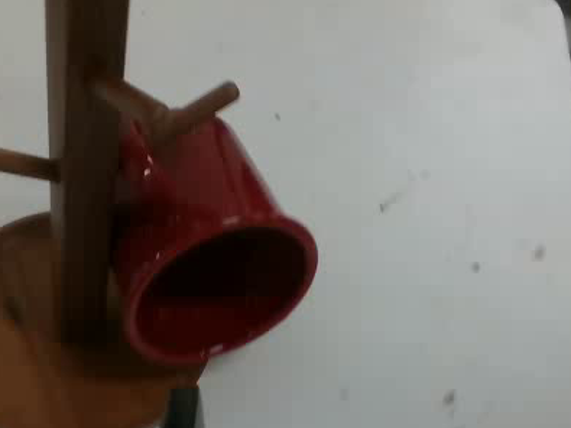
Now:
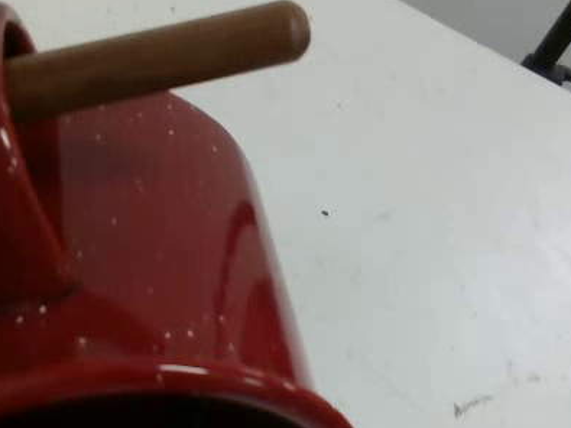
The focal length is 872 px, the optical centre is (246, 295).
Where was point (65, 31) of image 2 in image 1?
hidden
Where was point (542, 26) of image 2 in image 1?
out of view
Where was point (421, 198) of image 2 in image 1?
[334, 86]
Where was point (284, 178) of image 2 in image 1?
[246, 103]
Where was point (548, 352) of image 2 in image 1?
[431, 159]
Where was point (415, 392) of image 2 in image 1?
[355, 207]
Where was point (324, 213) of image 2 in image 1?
[277, 117]
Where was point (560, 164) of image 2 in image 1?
[423, 29]
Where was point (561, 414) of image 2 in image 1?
[444, 193]
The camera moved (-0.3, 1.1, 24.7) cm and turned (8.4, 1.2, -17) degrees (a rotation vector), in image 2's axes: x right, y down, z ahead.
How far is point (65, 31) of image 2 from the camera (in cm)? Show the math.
Same point in image 1: hidden, so can't triangulate
Depth ≈ 39.2 cm
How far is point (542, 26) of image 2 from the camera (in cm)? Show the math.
Same point in image 1: out of view, so can't triangulate
Depth ≈ 92.3 cm
